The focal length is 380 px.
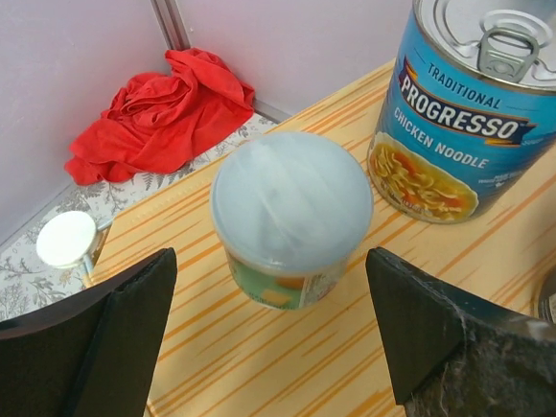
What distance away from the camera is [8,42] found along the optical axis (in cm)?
49.8

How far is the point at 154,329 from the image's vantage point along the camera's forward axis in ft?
0.395

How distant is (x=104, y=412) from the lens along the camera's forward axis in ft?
0.278

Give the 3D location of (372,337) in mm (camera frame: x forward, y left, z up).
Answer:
(193, -49, -67)

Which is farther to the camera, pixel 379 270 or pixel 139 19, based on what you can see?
pixel 139 19

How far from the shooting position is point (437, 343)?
87mm

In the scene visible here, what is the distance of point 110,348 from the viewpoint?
0.088 metres

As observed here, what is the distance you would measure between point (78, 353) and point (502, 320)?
0.086 m

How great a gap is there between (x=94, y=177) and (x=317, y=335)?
1.824 ft

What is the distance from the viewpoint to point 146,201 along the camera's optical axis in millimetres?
229

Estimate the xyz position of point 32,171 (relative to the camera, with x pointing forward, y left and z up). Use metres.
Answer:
(0.620, 0.414, 0.063)

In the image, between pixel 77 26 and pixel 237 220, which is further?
pixel 77 26

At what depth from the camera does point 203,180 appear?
0.237m

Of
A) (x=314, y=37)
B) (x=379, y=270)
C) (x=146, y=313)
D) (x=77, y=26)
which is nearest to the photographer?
(x=146, y=313)

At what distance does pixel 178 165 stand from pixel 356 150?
0.435m

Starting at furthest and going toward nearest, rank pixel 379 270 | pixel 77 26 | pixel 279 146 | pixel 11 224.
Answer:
pixel 11 224 → pixel 77 26 → pixel 279 146 → pixel 379 270

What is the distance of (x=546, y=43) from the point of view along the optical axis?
0.474 ft

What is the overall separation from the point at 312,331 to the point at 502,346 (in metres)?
0.139

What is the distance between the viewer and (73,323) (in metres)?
0.074

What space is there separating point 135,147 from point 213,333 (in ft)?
1.680

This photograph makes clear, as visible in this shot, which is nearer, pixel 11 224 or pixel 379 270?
pixel 379 270

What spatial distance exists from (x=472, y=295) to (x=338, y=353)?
10.8 cm

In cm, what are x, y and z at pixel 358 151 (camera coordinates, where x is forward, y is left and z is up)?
(25.2, -5.3, 3.8)
